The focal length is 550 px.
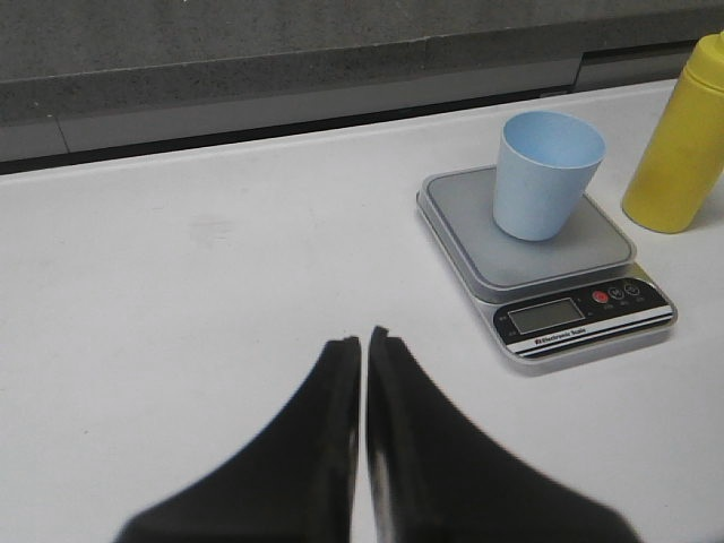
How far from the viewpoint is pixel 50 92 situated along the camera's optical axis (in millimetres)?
503

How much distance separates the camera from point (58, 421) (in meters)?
0.367

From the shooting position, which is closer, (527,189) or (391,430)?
(391,430)

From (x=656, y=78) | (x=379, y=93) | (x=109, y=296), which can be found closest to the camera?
(x=109, y=296)

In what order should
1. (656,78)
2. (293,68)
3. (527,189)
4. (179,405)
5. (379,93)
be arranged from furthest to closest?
(656,78), (379,93), (293,68), (527,189), (179,405)

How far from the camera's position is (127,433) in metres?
0.363

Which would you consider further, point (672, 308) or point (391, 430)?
point (672, 308)

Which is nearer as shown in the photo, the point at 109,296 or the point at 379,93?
the point at 109,296

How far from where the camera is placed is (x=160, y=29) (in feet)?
1.872

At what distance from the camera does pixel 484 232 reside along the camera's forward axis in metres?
0.458

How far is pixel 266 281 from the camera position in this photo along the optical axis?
461mm

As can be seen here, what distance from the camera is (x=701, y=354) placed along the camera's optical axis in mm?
423

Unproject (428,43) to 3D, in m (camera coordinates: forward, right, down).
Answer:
(0.583, 0.068, -0.212)

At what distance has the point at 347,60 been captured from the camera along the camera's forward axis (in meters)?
0.567

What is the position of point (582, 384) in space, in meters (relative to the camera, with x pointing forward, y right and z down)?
(0.401, 0.157, 0.099)

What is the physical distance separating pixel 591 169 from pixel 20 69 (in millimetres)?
491

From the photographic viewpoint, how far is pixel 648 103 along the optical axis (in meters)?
0.690

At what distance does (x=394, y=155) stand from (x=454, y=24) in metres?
0.159

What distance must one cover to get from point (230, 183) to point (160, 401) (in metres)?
0.239

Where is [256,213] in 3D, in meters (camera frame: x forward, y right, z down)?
(0.521, -0.100, -0.031)

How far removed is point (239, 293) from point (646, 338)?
1.056 ft

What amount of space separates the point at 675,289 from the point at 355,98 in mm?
369

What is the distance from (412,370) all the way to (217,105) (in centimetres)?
52.3
